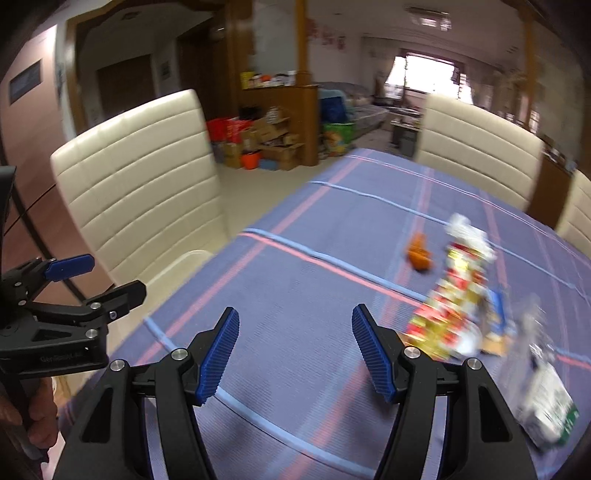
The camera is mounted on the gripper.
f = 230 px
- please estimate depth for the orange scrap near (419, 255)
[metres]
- 0.231 m
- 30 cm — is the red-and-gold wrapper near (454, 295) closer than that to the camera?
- yes
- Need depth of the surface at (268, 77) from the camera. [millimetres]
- 1962 mm
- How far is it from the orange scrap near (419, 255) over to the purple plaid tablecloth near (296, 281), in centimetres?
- 14.3 cm
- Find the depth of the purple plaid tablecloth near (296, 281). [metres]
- 0.232 m
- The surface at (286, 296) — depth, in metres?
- 0.219 m
